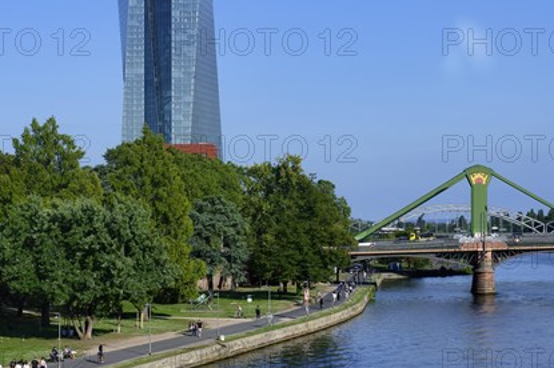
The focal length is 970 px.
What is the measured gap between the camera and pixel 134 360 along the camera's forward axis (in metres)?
69.0

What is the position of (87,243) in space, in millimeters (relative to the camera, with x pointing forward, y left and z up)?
(77219, 14944, -4688)

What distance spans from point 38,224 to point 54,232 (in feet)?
7.18

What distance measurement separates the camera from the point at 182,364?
72.5 m

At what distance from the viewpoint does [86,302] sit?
76.4 meters

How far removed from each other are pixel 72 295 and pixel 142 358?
1011cm

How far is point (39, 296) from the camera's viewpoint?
80.0 meters

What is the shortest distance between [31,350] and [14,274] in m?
8.47

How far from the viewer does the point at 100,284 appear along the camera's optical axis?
3034 inches

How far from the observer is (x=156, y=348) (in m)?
75.0

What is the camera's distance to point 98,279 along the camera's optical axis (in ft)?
254

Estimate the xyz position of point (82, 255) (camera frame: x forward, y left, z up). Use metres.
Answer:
(78.42, 15.60, -5.72)

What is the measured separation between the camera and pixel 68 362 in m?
68.5

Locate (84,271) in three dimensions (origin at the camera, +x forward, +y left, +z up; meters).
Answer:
(77.47, 15.20, -6.92)

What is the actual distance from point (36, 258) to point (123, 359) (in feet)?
47.3

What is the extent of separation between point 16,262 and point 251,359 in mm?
20717

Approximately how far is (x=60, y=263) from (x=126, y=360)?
12503mm

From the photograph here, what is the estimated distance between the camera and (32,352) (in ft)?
234
